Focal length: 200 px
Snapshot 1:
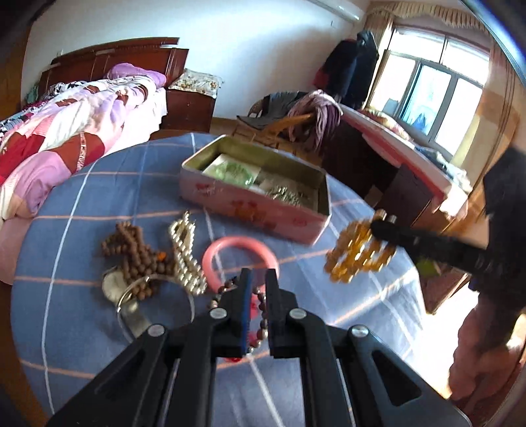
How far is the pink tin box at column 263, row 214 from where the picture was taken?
24.1 centimetres
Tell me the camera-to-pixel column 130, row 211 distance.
21.3 centimetres
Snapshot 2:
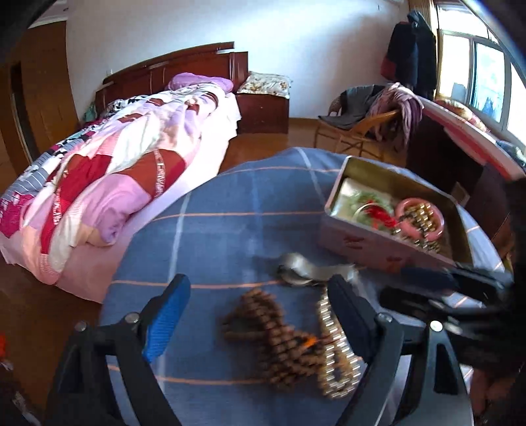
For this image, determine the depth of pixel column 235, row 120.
164.8 centimetres
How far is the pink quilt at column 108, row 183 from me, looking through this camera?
39.3 centimetres
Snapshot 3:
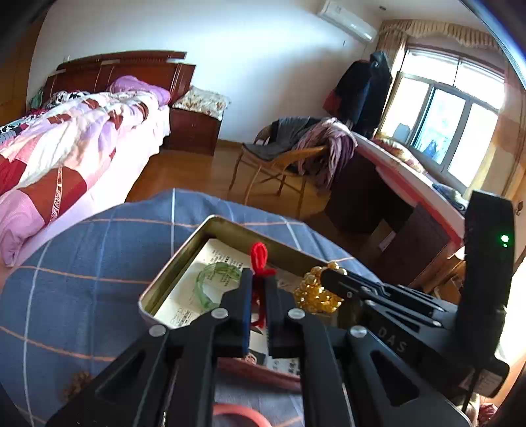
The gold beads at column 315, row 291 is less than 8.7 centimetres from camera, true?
No
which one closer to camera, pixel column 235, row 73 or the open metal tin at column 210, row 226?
The open metal tin at column 210, row 226
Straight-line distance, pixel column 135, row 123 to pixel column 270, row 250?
118.1 centimetres
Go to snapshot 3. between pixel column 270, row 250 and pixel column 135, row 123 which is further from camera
Pixel column 135, row 123
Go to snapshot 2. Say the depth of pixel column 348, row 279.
17.4 centimetres
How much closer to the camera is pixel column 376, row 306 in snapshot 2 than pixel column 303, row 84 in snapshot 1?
192.3 centimetres
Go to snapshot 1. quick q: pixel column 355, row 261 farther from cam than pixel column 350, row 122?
No
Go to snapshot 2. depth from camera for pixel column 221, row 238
21.2 centimetres
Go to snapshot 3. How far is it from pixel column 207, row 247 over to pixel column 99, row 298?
14.8 centimetres
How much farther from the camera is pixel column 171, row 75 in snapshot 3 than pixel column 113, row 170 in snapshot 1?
118.9 centimetres
